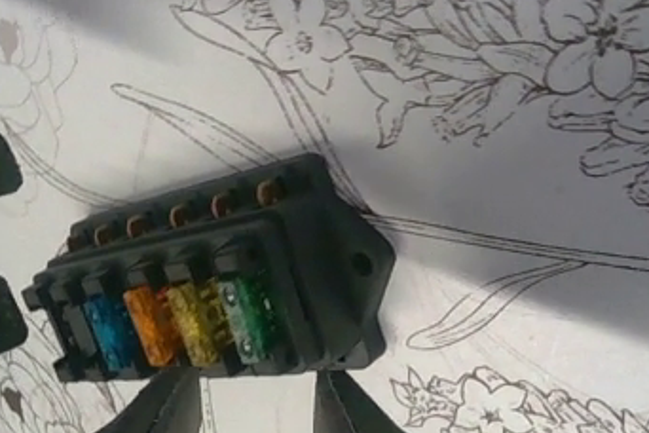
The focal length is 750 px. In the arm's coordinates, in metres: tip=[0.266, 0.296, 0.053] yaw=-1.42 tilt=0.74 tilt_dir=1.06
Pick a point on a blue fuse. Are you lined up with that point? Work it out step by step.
Blue fuse: pixel (114, 333)
Going straight down, the gripper lands at: (281, 353)
Error right in the image ~ -0.050 m
Error up in the image ~ -0.011 m (as if seen from straight overhead; perspective puts the point's pixel above the landing spot)
Image right, in the arm's axes = (cos(yaw), sin(yaw)) = (cos(-1.42), sin(-1.42)) = (0.150, -0.989)
Image up, in the arm's axes = (-sin(yaw), cos(yaw)) = (0.989, 0.150)
Move = error right * image right + error up * image up = -0.050 * (0.150, -0.989) + (-0.011) * (0.989, 0.150) = (-0.018, 0.048) m
Target = tip + move = (0.266, 0.296) + (-0.018, 0.048) = (0.248, 0.344) m
Distance to move = sqrt((-0.018)**2 + 0.048**2) = 0.051 m
Lined up (within 0.02 m)? 0.051 >= 0.02, so no
